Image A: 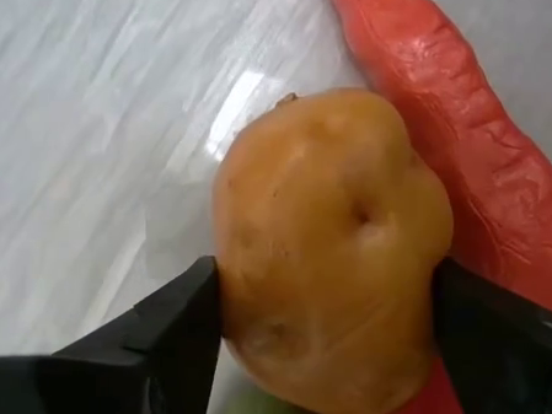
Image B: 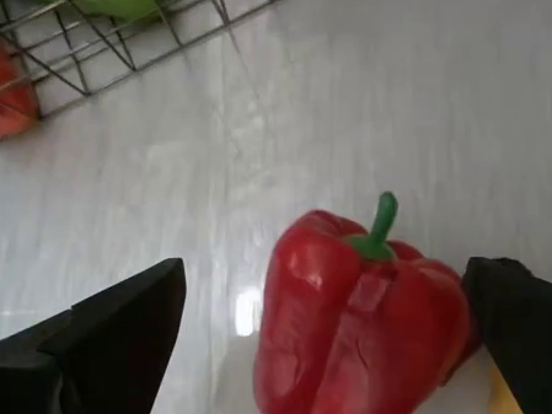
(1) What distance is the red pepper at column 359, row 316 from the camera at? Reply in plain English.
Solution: 11.1 centimetres or so.
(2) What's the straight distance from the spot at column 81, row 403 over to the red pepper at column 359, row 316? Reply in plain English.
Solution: I get 7.2 centimetres.
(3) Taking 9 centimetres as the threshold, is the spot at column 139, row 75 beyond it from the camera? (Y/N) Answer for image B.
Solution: Y
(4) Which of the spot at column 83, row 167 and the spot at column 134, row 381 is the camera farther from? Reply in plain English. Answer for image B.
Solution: the spot at column 83, row 167
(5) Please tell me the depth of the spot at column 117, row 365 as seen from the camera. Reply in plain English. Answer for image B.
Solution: 7.4 centimetres, roughly.
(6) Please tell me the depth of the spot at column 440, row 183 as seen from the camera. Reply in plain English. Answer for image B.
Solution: About 18.2 centimetres.
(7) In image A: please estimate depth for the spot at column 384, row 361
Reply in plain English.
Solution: Roughly 9.1 centimetres from the viewpoint.
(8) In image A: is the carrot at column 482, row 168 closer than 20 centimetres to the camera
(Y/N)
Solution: Y
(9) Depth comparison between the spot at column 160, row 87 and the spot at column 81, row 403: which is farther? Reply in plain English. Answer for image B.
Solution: I think the spot at column 160, row 87.
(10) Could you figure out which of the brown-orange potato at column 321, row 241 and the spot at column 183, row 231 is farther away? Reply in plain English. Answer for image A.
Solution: My answer is the spot at column 183, row 231.
